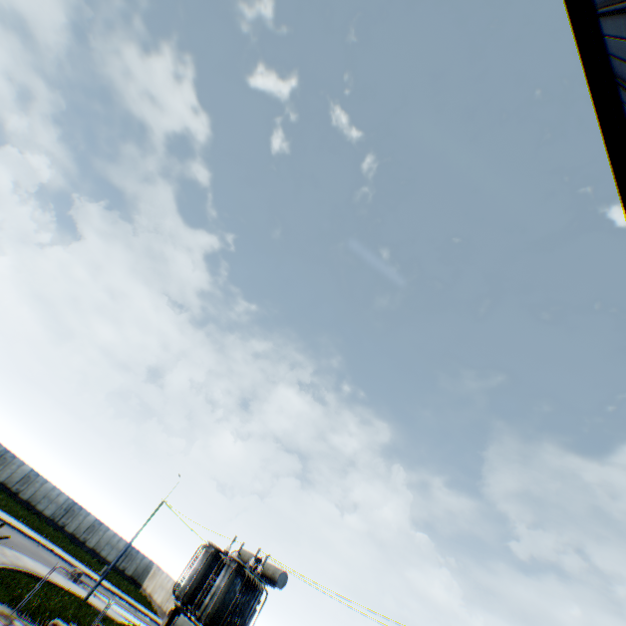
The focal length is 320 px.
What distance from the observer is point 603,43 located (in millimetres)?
6767

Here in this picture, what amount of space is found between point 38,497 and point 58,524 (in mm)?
4513

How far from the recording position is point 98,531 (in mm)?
44647

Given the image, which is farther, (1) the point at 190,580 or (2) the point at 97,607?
(2) the point at 97,607

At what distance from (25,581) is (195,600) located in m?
11.1

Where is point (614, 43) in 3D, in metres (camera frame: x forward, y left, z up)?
(5.67, -5.37, 4.81)

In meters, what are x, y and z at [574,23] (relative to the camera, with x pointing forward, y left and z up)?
(7.42, -6.10, 6.76)

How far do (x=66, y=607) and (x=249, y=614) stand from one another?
40.2ft

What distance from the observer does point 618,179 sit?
7.36 meters

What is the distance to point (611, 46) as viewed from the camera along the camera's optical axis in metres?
6.01

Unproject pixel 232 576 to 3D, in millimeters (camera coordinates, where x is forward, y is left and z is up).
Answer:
(16020, 4020, -13202)

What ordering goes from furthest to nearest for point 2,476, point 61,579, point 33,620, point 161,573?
point 161,573
point 2,476
point 61,579
point 33,620

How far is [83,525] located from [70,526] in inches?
59.4

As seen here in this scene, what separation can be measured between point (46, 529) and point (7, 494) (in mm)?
6342

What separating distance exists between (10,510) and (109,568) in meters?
16.3

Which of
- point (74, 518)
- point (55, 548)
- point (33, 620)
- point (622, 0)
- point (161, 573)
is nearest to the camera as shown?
point (622, 0)

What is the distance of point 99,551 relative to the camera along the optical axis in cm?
4431

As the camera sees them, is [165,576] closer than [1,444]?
No

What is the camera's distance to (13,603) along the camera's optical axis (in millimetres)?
16088

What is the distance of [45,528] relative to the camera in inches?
1406

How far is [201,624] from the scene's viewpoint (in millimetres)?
14679

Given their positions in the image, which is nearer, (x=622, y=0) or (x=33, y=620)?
(x=622, y=0)

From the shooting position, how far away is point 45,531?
116ft
